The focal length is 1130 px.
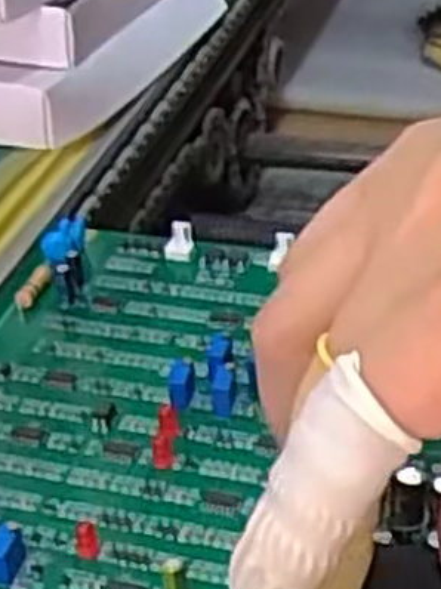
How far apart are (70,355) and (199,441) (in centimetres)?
5.4

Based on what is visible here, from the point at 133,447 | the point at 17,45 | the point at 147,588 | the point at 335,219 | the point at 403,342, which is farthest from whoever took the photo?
the point at 17,45

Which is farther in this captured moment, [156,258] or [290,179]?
[290,179]

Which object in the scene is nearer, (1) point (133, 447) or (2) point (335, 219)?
(2) point (335, 219)

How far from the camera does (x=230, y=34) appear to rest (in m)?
0.53

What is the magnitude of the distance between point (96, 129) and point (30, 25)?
0.140 feet

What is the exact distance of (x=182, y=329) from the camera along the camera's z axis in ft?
1.08

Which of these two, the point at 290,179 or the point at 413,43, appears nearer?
the point at 290,179

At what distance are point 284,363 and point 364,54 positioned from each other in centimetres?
51.8

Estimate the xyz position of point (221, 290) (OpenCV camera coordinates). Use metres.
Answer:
(0.000, -0.001, 0.344)

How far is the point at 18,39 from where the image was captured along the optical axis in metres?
0.41

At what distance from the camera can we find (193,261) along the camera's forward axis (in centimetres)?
35.8

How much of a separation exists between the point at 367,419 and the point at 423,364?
13 millimetres

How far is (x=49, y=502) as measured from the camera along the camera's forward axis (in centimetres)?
27.3

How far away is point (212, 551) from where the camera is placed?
0.845 ft

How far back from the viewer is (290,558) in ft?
0.62

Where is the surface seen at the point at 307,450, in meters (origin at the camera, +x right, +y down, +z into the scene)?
(0.014, 0.026, 0.186)

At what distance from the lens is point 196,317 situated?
1.100 feet

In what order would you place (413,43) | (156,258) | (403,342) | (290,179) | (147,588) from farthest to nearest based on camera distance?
(413,43) → (290,179) → (156,258) → (147,588) → (403,342)

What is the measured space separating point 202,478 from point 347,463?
9.8cm

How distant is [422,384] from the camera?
18.2 centimetres

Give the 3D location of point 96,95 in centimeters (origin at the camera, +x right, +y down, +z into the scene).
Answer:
(-4.5, -7.2, 41.9)

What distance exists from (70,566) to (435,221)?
0.390 feet
